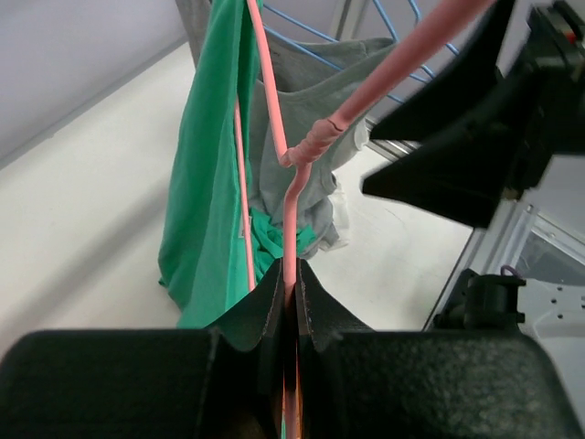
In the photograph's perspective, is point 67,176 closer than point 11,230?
No

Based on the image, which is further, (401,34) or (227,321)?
(401,34)

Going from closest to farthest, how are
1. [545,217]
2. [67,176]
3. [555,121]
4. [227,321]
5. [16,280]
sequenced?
[227,321] < [555,121] < [16,280] < [67,176] < [545,217]

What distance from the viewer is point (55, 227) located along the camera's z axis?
0.553 metres

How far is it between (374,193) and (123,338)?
0.216 m

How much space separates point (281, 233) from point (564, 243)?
548mm

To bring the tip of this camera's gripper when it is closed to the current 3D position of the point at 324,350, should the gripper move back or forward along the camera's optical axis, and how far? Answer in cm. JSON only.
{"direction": "back", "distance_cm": 10.8}

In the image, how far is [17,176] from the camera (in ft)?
1.905

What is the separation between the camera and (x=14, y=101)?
56.5cm

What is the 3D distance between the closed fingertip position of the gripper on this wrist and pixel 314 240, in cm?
41.9

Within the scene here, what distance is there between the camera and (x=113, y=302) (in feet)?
1.698

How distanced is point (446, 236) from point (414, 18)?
0.369 metres

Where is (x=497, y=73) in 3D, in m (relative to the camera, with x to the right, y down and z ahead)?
(0.134, -0.100, 0.234)

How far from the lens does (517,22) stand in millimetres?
498

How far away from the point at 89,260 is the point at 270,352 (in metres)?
0.562

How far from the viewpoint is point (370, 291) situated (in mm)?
582

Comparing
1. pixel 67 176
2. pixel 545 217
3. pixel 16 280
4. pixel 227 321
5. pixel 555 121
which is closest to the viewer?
pixel 227 321

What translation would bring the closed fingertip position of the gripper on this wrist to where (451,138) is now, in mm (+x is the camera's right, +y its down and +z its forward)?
(86, -64, 42)

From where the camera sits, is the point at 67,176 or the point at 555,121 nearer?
the point at 555,121

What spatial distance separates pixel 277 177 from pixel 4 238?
423 millimetres

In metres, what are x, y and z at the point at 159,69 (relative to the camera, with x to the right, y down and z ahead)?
(-0.274, -0.317, 0.723)

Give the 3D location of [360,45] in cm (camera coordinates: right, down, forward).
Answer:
(6.1, -16.6, 32.9)

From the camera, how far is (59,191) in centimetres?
58.0

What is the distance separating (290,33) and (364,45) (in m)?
0.463

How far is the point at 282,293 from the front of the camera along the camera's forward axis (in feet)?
0.369

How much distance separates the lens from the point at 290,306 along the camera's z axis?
0.114 meters

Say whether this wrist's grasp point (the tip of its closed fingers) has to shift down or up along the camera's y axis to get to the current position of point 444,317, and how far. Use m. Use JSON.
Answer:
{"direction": "down", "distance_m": 0.130}
